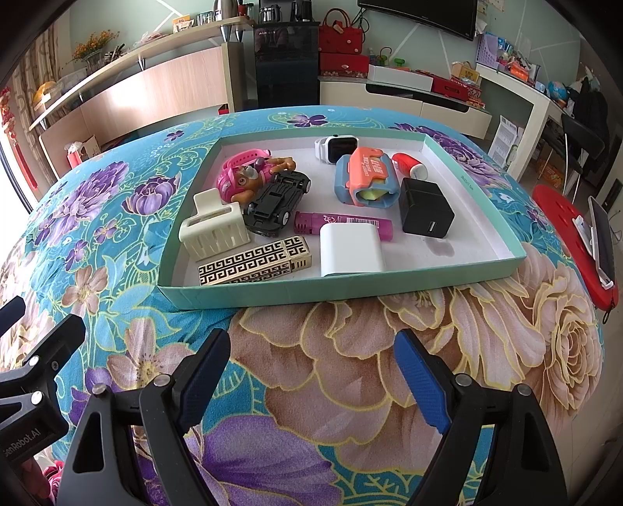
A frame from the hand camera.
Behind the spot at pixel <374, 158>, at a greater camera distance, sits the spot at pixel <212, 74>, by 0.767 meters.
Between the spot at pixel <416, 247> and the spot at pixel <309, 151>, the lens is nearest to the spot at pixel <416, 247>.
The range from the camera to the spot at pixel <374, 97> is 1.083 meters.
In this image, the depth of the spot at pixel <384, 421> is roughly 0.110 meters.
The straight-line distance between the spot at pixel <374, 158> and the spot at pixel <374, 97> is 1.293 meters.
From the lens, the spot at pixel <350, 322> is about 0.149 meters away.
